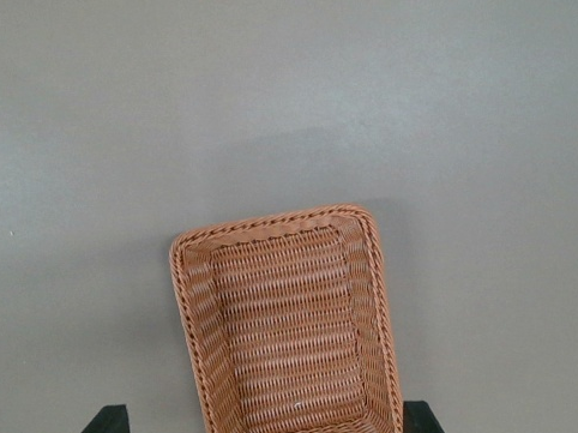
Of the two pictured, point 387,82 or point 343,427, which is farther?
point 343,427

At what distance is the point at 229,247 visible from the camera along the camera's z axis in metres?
0.593

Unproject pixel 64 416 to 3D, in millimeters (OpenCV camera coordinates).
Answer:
(-307, 273, 620)

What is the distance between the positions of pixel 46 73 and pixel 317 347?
479 millimetres

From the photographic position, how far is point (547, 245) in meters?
0.590

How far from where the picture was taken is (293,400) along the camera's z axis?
24.11 inches

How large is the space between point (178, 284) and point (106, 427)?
42.9cm

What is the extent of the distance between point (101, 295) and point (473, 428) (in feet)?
1.752

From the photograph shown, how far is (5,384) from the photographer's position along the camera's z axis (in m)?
0.617

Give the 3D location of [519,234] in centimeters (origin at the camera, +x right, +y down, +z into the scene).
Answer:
(29.7, 2.3, 58.9)

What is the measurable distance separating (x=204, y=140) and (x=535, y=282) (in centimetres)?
46.4

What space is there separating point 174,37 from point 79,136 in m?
0.168

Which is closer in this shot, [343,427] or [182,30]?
[182,30]

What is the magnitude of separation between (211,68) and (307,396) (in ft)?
1.437

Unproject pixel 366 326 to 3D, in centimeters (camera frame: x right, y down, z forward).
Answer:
(9.6, 13.8, 57.0)

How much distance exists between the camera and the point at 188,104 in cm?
57.7

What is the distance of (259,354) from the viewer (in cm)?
60.5

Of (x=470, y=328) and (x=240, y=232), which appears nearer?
(x=240, y=232)

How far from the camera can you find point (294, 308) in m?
0.598

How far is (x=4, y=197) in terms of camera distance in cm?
59.2

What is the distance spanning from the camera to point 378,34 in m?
0.565
